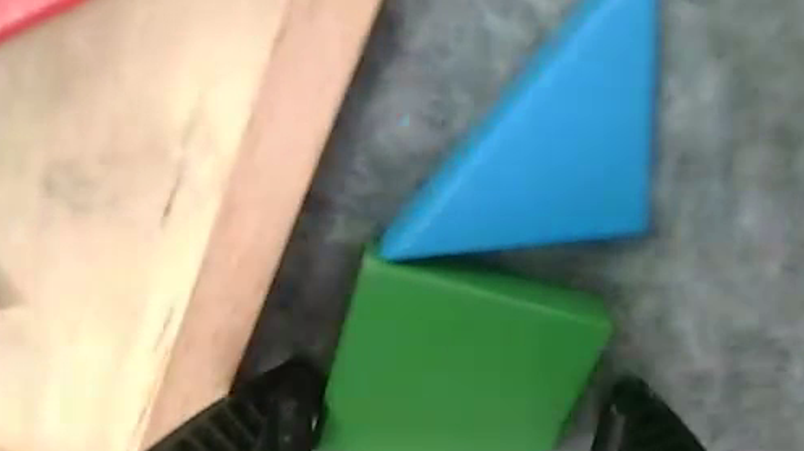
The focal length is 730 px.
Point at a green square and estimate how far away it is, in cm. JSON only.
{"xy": [461, 372], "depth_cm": 11.0}
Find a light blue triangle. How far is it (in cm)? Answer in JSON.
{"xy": [555, 167], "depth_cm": 9.7}
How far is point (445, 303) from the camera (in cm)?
10.5
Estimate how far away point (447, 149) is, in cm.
10.4
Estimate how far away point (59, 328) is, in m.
0.118
